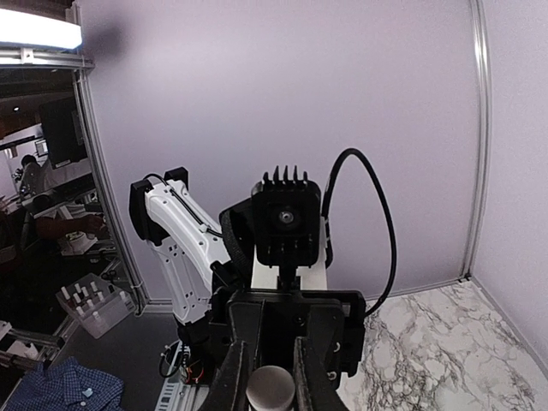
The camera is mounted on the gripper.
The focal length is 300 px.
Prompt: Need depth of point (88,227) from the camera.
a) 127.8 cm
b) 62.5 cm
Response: a)

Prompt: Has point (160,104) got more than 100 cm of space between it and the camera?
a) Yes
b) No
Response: b)

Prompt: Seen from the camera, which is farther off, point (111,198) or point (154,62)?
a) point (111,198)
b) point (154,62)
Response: a)

